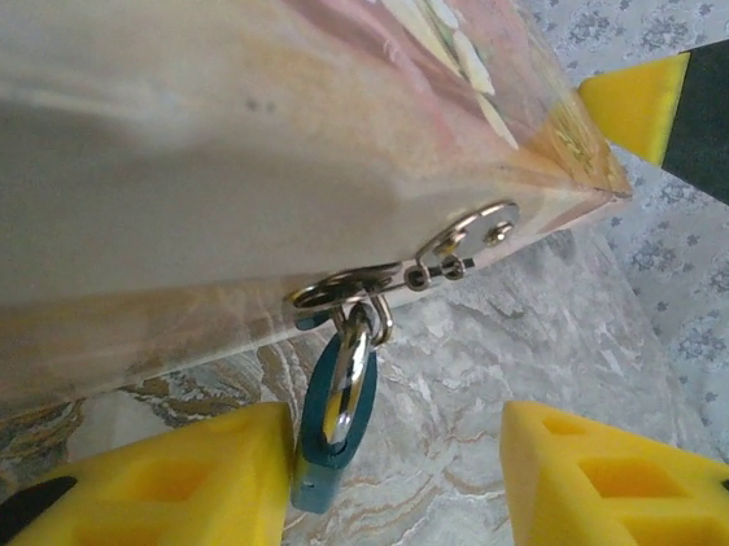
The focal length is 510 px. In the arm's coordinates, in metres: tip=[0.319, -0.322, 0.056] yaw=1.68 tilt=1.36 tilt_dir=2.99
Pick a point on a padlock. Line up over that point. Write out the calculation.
Padlock: pixel (334, 422)
Spot straight below the gripper: (254, 479)
Offset right in the image ~ -0.016 m (as if seen from straight overhead; perspective puts the point's pixel right of the landing spot)
Offset up in the image ~ -0.005 m (as if seen from straight overhead; perspective puts the point's pixel above the landing spot)
Image right, in the arm's axes = (cos(yaw), sin(yaw)) = (cos(1.68), sin(1.68)) = (-0.109, 0.994)
Image up, in the arm's axes = (-sin(yaw), cos(yaw)) = (-0.994, -0.109)
Move = offset right * image right + offset up * image up = -0.016 * (-0.109, 0.994) + (-0.005) * (-0.994, -0.109) = (0.007, -0.015) m
New position = tip + move = (0.319, -0.322) + (0.007, -0.015) = (0.326, -0.337) m
Distance to move = sqrt(0.007**2 + (-0.015)**2) = 0.017 m
Lined up before moving (within 0.02 m)? 0.017 < 0.02, so yes
